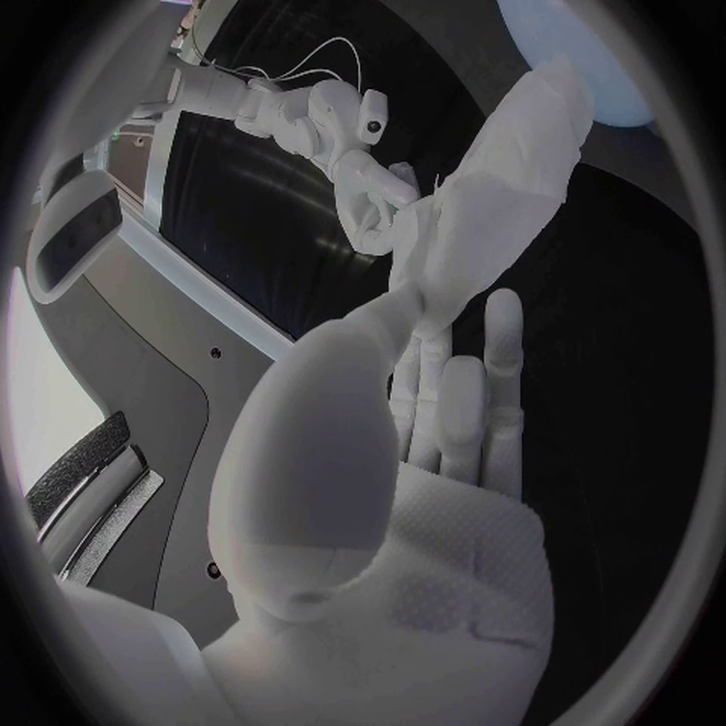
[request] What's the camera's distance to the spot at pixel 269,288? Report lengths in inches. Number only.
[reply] 52.8
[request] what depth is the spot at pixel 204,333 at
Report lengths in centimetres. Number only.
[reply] 111.6
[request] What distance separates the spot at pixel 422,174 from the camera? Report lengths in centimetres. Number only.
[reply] 89.7
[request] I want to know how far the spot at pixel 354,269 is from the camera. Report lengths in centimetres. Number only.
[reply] 127.0
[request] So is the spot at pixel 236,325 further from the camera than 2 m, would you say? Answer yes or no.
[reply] No
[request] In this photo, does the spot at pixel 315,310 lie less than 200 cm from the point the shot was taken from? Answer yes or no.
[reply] Yes
